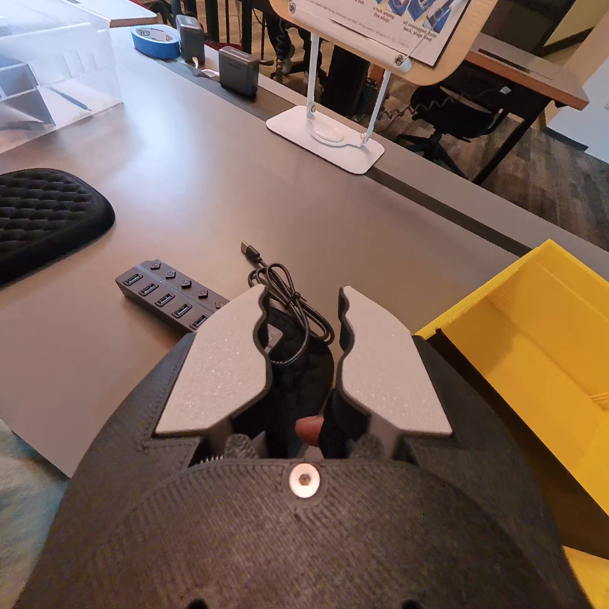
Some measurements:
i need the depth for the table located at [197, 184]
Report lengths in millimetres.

about 375 millimetres

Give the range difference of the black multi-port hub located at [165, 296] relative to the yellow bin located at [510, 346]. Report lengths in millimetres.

about -94 millimetres

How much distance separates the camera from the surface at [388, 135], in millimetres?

about 2264 millimetres

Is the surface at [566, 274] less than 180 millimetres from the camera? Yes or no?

no

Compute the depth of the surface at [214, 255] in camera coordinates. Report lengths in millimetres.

about 314 millimetres

